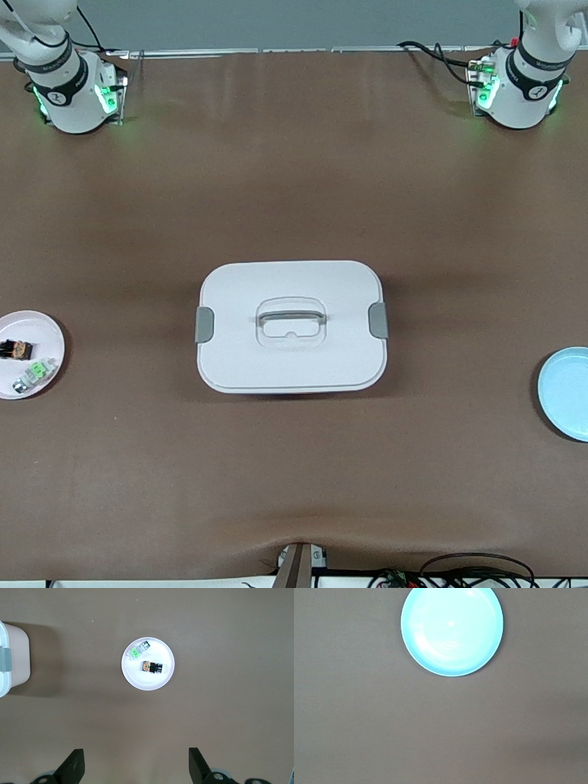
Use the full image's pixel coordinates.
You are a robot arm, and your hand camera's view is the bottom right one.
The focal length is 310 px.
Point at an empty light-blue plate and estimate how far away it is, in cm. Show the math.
Pixel: (451, 622)
Edge pixels: (401, 623), (504, 623)
Size in the image = 504 − 401 = 103 px
True size ≈ 18.7 cm
Distance from the camera = focal length × true size / size in the image = 310 × 18.7 / 103 = 56.3 cm
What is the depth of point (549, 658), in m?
0.577
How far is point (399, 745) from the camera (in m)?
0.617
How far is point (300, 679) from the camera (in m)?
0.601
